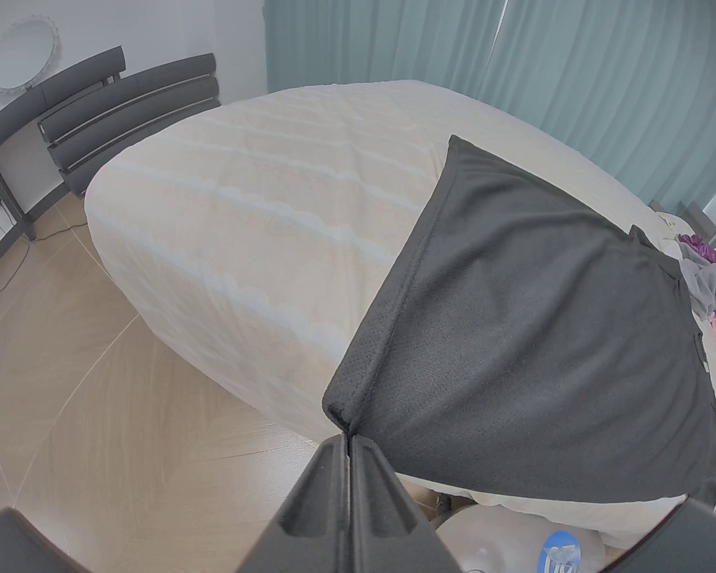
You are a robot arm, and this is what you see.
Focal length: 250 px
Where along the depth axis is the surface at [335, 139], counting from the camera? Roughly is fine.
Estimated at 31 cm.

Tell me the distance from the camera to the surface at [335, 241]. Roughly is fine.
I'd say 18 cm.

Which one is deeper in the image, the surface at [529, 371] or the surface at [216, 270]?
That's the surface at [216, 270].

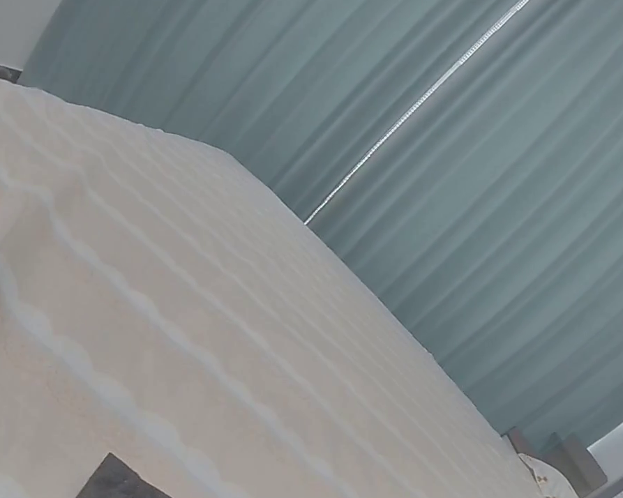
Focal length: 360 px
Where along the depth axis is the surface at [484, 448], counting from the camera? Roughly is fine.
Estimated at 75 cm.

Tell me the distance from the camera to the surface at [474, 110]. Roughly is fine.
I'd say 133 cm.

